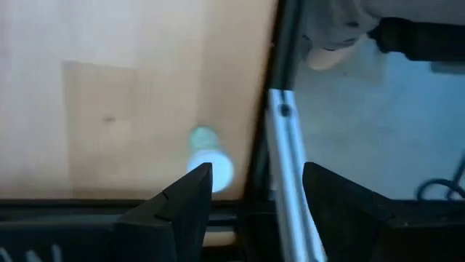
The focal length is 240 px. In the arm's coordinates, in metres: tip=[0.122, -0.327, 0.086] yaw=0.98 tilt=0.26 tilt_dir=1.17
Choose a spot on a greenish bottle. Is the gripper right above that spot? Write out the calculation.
Greenish bottle: at (207, 156)
Going straight down, the gripper lands at: (219, 124)
Error right in the image ≈ -0.018 m
Error up in the image ≈ -0.002 m
Image right, in the arm's axes = (cos(yaw), sin(yaw)) = (cos(0.98), sin(0.98)) = (0.557, 0.830)
Image up, in the arm's axes = (-sin(yaw), cos(yaw)) = (-0.830, 0.557)
Move = error right · image right + error up · image up = -0.018 · (0.557, 0.830) + (-0.002) · (-0.830, 0.557) = (-0.008, -0.016) m
Target = tip + move = (0.122, -0.327) + (-0.008, -0.016) = (0.114, -0.343) m
Distance to move = √((-0.008)² + (-0.016)²) = 0.018 m
Lined up (within 0.02 m)? 0.018 < 0.02, so yes
